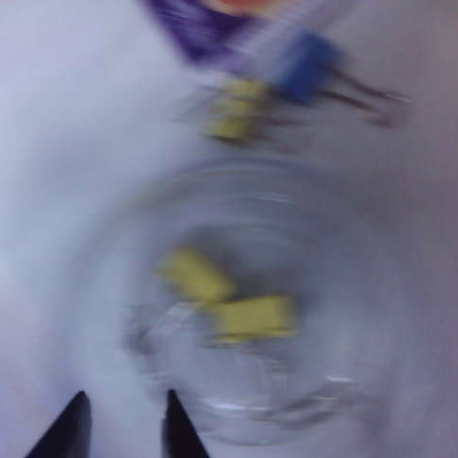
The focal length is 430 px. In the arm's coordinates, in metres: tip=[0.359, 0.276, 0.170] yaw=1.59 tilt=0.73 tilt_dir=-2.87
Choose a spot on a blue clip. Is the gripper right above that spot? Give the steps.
Blue clip: pixel (306, 59)
Spot straight below the gripper: (195, 350)
Error right in the image ≈ 0.045 m
Error up in the image ≈ 0.118 m
Image right, in the arm's axes = (cos(yaw), sin(yaw)) = (cos(1.59), sin(1.59)) = (-0.019, 1.000)
Image up, in the arm's axes = (-sin(yaw), cos(yaw)) = (-1.000, -0.019)
Move = error right × image right + error up × image up = 0.045 × (-0.019, 1.000) + 0.118 × (-1.000, -0.019) = (-0.119, 0.043) m
Goal = tip + move = (0.359, 0.276) + (-0.119, 0.043) = (0.240, 0.319) m
Distance to move = √((-0.119)² + 0.043²) = 0.127 m
Lined up (within 0.02 m)? 0.127 ≥ 0.02, so no
